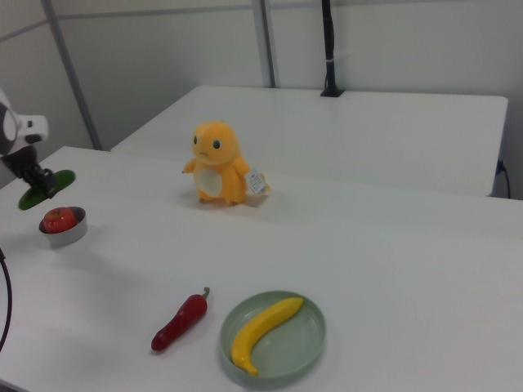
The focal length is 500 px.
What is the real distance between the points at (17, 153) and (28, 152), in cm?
2.5
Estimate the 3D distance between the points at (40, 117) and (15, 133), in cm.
12.1
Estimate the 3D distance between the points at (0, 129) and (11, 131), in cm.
3.6
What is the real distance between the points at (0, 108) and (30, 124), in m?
0.11
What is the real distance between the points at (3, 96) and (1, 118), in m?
0.09
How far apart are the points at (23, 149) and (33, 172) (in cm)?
6.8
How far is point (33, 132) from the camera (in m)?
1.06
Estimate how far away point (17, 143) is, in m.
1.06
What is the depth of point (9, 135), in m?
0.97
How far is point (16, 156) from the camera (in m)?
1.09
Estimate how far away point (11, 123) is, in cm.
98.3
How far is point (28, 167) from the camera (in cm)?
112.2
